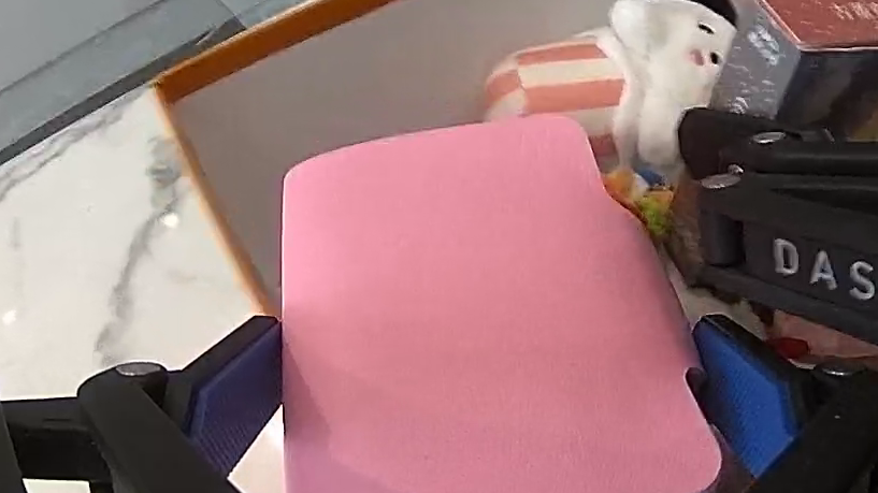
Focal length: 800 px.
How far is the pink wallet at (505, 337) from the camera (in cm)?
13.9
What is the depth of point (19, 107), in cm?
125.8
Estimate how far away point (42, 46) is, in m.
1.309
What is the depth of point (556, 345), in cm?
13.2
